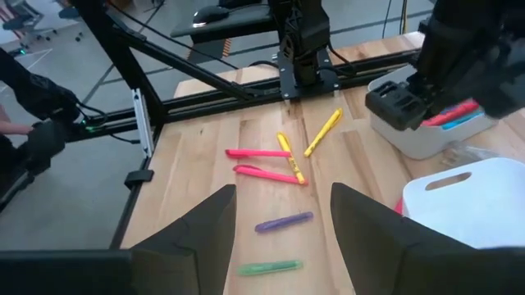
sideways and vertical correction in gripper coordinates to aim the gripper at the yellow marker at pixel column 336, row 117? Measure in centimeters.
14.0 right; 7.0 down
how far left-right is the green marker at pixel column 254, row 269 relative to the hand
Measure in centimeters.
1.8 left
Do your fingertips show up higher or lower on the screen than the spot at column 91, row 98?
lower
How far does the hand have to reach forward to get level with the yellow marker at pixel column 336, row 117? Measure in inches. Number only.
16.4
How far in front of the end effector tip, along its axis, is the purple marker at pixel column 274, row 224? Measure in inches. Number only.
9.4
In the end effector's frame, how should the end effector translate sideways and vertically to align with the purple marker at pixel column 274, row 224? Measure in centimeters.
1.1 right; 19.1 down
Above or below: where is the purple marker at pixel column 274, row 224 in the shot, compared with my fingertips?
below
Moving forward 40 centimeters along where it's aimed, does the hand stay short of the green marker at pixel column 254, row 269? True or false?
false
